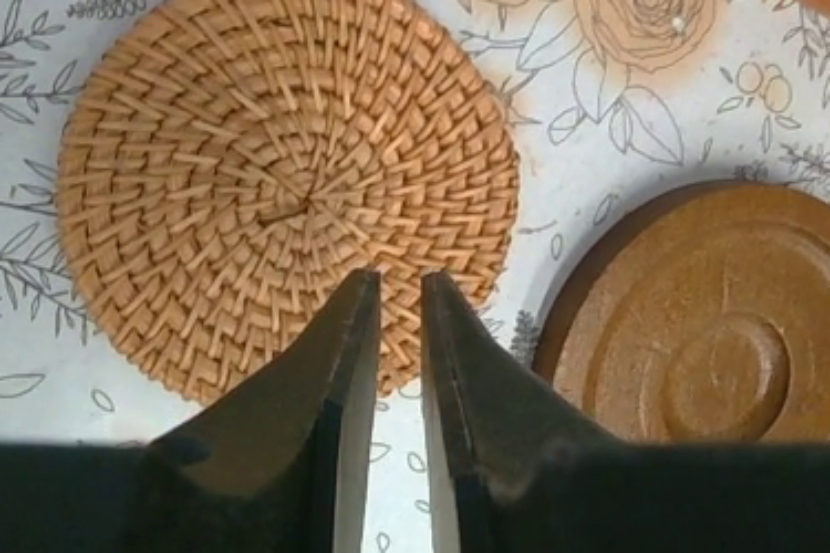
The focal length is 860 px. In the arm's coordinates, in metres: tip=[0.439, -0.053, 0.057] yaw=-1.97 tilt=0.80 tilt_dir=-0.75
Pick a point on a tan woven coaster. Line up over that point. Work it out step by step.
Tan woven coaster: at (286, 133)
Going straight down, the gripper lands at: (336, 242)
Gap right in the image ≈ -0.010 m
Gap up in the image ≈ 0.024 m
Image right, in the arm's axes = (cos(yaw), sin(yaw)) = (cos(-1.97), sin(-1.97)) = (-0.389, -0.921)
Image up, in the arm's axes = (-sin(yaw), cos(yaw)) = (0.921, -0.389)
Move = gap right × image right + gap up × image up = -0.010 × (-0.389, -0.921) + 0.024 × (0.921, -0.389) = (0.026, 0.000) m
Target = tip + move = (0.439, -0.053) + (0.026, 0.000) = (0.465, -0.053) m
Length of the move = √(0.026² + 0.000²) = 0.026 m
Lined up already (within 0.02 m)? 0.026 ≥ 0.02, so no
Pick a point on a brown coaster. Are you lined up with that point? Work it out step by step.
Brown coaster: at (729, 317)
Going straight down, the gripper lands at: (336, 242)
Gap right in the image ≈ 0.105 m
Gap up in the image ≈ -0.027 m
Image right, in the arm's axes = (cos(yaw), sin(yaw)) = (cos(-1.97), sin(-1.97)) = (-0.389, -0.921)
Image up, in the arm's axes = (-sin(yaw), cos(yaw)) = (0.921, -0.389)
Move = gap right × image right + gap up × image up = 0.105 × (-0.389, -0.921) + (-0.027) × (0.921, -0.389) = (-0.066, -0.086) m
Target = tip + move = (0.439, -0.053) + (-0.066, -0.086) = (0.373, -0.139) m
Length of the move = √((-0.066)² + (-0.086)²) = 0.108 m
Lined up (within 0.02 m)? 0.108 ≥ 0.02, so no
